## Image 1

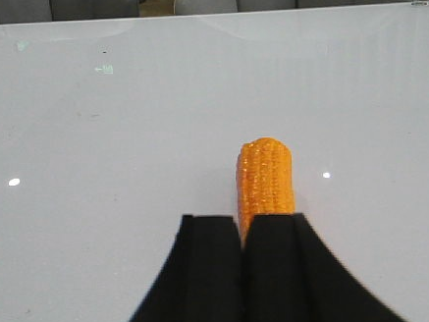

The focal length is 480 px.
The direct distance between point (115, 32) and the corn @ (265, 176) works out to 56.9 centimetres.
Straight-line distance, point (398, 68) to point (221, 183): 31.7 centimetres.
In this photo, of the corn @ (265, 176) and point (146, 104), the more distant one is point (146, 104).
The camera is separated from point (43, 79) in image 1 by 68.5 centimetres.
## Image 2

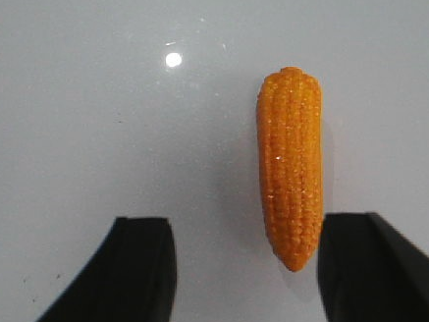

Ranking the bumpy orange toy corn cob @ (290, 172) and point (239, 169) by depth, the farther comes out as point (239, 169).
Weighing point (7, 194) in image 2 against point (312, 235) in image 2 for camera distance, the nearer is point (312, 235) in image 2.
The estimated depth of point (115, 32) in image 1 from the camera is 83.7 centimetres.
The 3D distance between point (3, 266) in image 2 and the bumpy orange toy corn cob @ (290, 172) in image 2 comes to 21.2 centimetres.
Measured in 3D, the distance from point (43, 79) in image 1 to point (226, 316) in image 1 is 66.1 centimetres.
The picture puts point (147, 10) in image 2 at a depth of 41.1 centimetres.
